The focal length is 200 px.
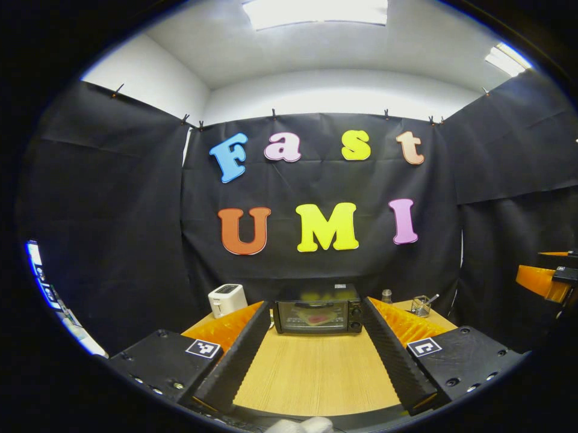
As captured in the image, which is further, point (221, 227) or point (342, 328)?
point (221, 227)

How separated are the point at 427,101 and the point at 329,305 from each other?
1911mm

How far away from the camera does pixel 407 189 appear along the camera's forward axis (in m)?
0.977

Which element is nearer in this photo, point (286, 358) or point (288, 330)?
point (286, 358)

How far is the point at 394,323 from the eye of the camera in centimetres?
9.1

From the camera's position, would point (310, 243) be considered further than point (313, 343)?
Yes

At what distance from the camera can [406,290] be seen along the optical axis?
2.923 ft

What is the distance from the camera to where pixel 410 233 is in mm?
934

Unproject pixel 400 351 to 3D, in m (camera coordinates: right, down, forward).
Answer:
(0.050, 0.075, 0.058)

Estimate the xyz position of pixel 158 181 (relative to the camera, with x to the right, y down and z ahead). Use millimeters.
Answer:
(-730, -214, 863)

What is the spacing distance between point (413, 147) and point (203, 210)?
4.653ft

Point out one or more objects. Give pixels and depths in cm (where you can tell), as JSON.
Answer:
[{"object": "white toaster", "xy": [228, 299], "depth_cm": 74.4}, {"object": "wooden table", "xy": [313, 379]}, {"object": "black electric oven", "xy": [316, 316], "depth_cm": 62.9}]

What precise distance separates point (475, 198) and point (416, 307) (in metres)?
0.787

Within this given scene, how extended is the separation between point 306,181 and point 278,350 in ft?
3.131

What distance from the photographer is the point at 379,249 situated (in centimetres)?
95.7

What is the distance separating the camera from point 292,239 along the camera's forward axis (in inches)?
40.96

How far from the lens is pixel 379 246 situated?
0.960 metres

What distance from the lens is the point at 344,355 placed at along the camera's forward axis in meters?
0.465
